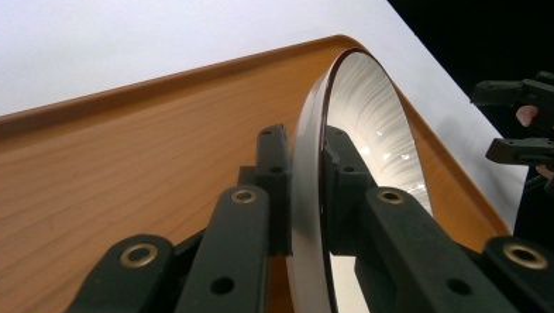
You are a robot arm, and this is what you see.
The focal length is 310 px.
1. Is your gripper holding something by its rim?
Yes, your gripper's jaws are closed around the rim of a dish.
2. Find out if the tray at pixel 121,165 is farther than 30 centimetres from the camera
no
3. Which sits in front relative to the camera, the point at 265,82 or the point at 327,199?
the point at 327,199
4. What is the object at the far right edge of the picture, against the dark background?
It is part of another black gripper, with what look like fingertips showing beside it.
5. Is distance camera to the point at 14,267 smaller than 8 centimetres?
no
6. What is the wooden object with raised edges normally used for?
Carrying or serving food and drinks.
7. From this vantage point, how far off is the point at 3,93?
13.7 centimetres
